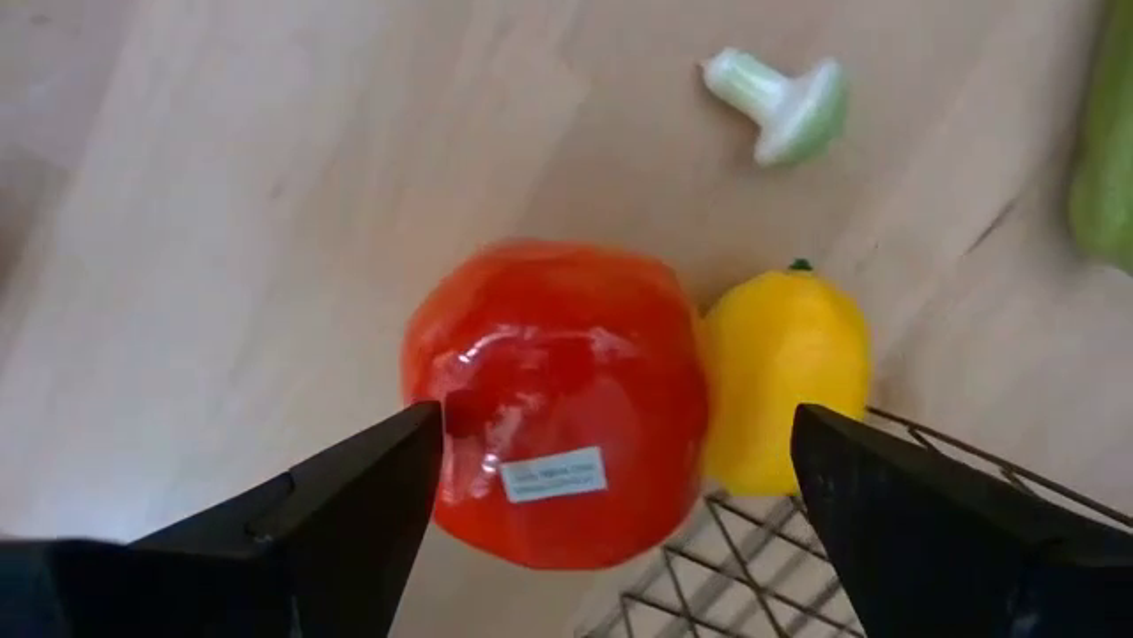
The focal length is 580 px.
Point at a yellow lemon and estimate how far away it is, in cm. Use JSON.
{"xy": [785, 325], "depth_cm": 15.5}
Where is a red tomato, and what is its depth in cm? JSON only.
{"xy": [549, 346], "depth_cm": 12.2}
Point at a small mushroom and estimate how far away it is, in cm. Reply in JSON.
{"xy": [797, 105], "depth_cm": 14.5}
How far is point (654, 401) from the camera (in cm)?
12.7
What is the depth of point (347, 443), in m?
0.083
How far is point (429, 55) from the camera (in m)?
0.140
